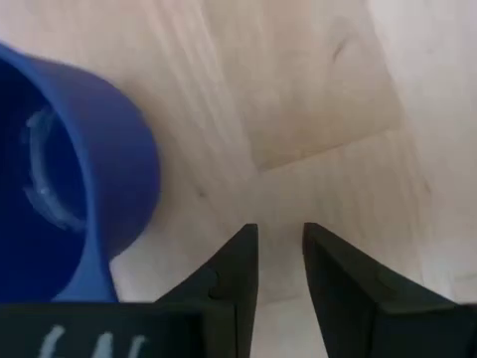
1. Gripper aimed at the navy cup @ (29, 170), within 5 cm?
No
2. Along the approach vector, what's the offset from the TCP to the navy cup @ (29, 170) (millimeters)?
16
